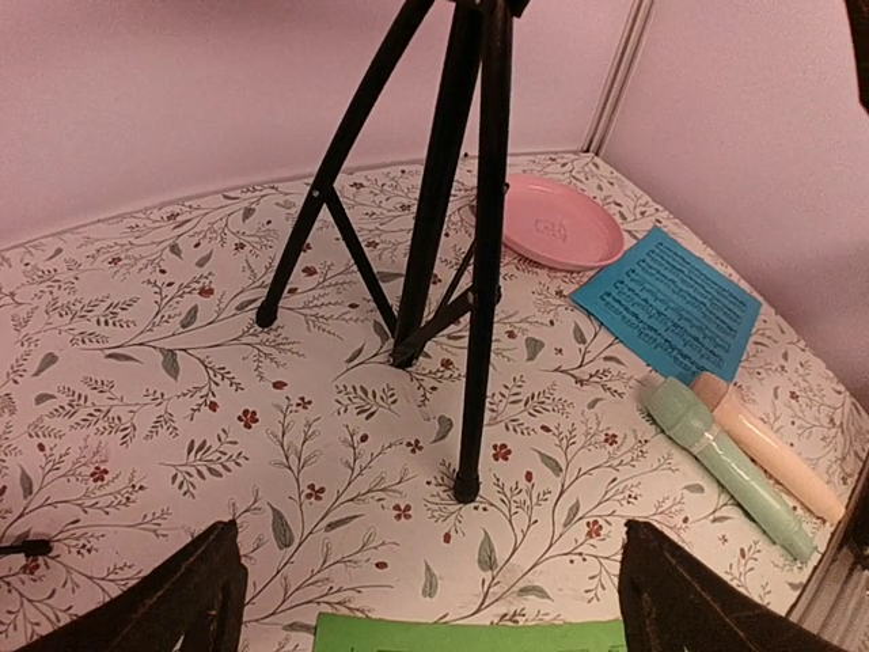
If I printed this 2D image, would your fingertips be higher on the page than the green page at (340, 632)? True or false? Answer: True.
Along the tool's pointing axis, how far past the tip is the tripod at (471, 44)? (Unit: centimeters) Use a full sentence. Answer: Along where the gripper points, the separation between its tips and the tripod at (471, 44) is 17.7 centimeters.
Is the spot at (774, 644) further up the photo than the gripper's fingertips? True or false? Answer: False.
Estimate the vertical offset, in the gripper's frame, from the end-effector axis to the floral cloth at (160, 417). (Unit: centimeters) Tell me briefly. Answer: The gripper should go 11.6 centimeters down.
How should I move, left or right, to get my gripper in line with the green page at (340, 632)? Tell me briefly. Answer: The green page at (340, 632) lies to the gripper's left.
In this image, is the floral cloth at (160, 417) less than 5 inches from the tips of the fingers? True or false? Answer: false
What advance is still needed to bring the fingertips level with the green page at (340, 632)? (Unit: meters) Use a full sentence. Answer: The along-axis distance from the fingertips to the green page at (340, 632) works out to 0.069 meters.
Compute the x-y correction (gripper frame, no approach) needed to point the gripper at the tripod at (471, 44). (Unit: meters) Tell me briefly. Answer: Shift 0.019 meters right and 0.124 meters up.
